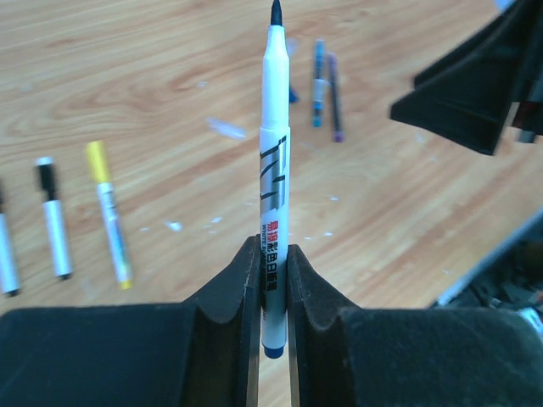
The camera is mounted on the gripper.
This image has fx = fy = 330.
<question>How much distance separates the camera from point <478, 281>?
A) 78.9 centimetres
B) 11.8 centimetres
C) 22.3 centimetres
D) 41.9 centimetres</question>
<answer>D</answer>
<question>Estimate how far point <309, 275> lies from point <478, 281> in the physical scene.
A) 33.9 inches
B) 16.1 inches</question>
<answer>B</answer>
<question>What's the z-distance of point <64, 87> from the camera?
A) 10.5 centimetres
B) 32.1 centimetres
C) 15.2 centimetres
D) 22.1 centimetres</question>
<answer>B</answer>
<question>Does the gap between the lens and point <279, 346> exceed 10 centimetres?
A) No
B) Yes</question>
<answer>B</answer>
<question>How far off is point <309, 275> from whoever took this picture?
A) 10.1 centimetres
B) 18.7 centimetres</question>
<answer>A</answer>
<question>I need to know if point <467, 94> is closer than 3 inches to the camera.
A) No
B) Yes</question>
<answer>A</answer>
